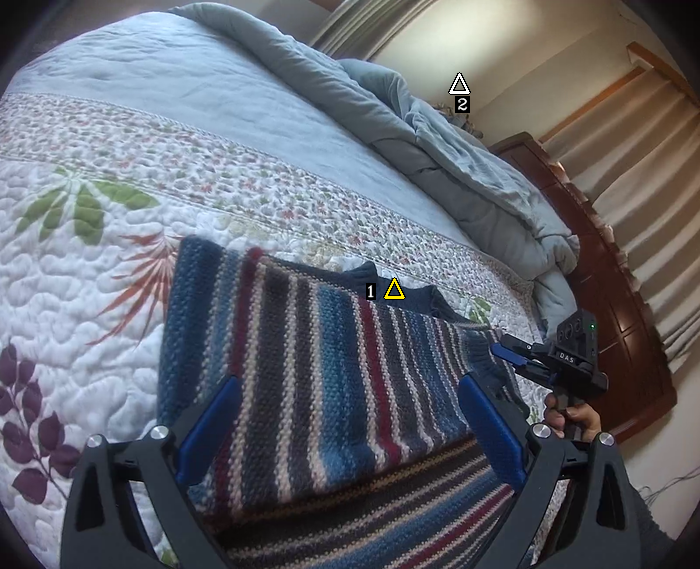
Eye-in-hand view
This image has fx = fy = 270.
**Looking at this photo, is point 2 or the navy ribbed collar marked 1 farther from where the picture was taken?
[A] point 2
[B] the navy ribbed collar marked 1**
A

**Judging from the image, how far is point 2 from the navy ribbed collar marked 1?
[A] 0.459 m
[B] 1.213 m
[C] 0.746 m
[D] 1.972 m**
D

